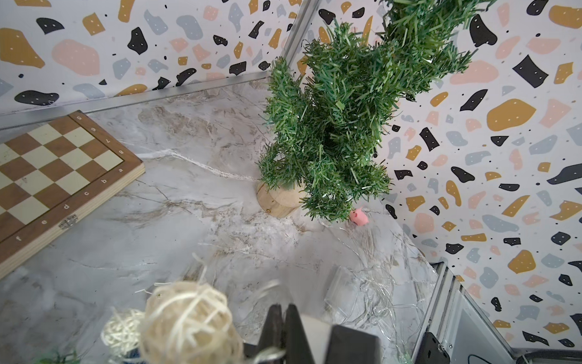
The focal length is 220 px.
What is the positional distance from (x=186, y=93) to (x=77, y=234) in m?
0.327

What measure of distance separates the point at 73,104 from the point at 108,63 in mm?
93

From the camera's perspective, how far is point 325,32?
60.5cm

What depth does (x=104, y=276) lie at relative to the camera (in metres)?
0.278

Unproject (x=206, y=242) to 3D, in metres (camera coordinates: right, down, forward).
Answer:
(-0.142, 0.096, 0.357)

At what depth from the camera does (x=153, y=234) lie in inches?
12.86

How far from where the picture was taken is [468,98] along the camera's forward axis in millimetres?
471

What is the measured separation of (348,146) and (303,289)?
27.9 cm

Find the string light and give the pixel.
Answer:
(187, 323)

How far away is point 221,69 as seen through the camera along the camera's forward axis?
55.5 cm

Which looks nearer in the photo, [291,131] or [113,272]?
[291,131]

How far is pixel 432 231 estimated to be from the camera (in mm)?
612

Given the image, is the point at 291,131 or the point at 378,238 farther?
the point at 378,238

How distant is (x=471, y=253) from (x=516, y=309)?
16.0 centimetres

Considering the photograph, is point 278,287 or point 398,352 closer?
point 278,287

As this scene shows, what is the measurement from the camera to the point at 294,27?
0.616 m

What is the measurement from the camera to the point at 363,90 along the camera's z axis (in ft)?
0.774

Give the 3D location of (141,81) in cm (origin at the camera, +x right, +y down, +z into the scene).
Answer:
(-30.0, -18.8, 43.8)
